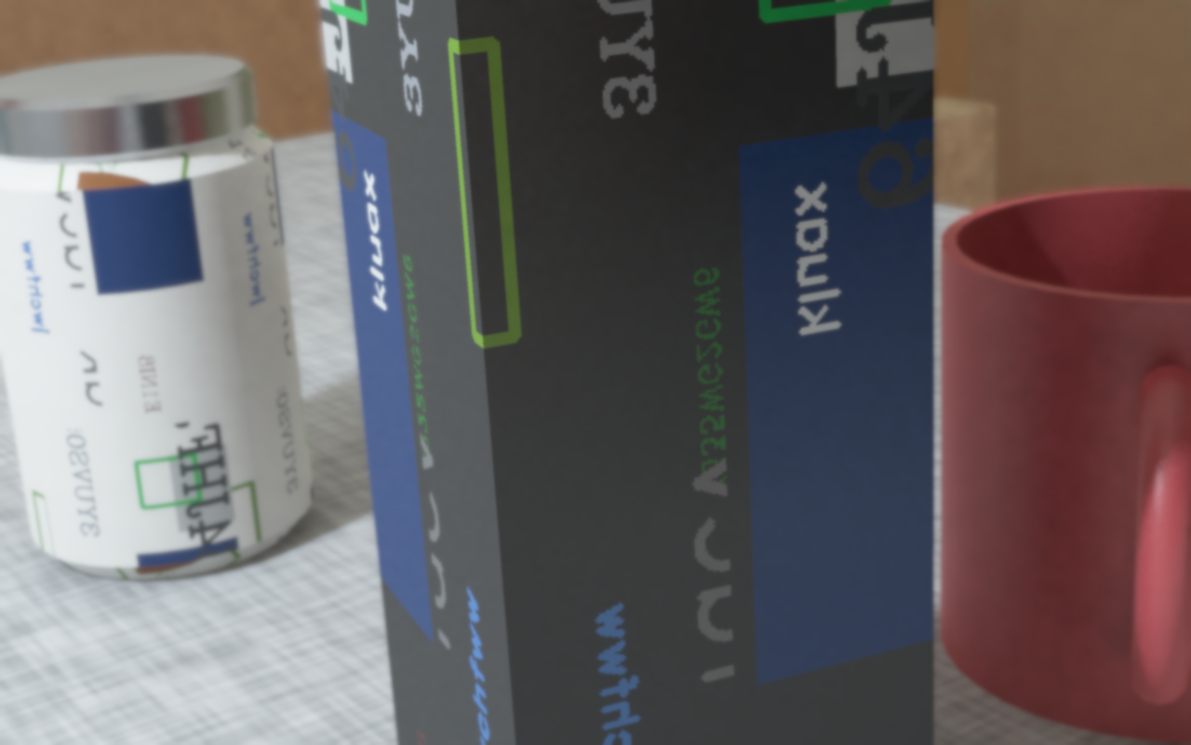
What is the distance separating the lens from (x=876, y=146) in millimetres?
266

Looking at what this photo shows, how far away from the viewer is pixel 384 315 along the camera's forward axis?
0.295 metres

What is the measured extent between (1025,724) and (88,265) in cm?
23.1

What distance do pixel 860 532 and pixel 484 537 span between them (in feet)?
0.196

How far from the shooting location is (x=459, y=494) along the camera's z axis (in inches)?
10.77

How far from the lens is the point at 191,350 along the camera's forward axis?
43.5 centimetres

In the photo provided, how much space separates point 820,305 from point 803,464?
2.4 centimetres

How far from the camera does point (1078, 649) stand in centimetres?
35.6

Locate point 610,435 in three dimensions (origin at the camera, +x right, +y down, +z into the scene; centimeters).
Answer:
(0.2, 0.9, 26.2)

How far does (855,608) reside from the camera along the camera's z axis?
28.7 centimetres

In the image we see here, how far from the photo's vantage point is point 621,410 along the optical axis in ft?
0.857

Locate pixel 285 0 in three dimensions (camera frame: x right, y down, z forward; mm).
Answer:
(-396, -474, 2346)

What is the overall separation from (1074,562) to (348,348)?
1.084ft

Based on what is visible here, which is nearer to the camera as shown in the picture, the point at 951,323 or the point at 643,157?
the point at 643,157

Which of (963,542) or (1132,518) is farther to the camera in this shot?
(963,542)

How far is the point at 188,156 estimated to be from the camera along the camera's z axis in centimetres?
42.8

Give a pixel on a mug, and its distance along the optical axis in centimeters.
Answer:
(1070, 456), 34.5 centimeters

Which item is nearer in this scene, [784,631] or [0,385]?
[784,631]
